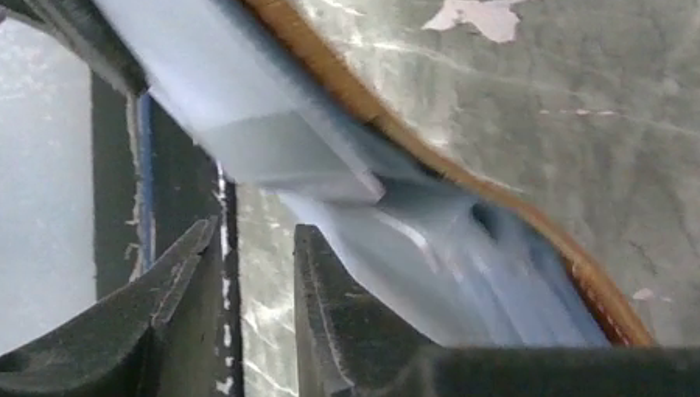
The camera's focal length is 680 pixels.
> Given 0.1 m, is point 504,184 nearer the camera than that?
no
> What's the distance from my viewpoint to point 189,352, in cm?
11.8
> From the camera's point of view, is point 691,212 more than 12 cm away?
yes
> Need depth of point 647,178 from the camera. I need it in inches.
7.0
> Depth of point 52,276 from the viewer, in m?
0.411
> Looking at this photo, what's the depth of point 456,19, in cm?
21.3
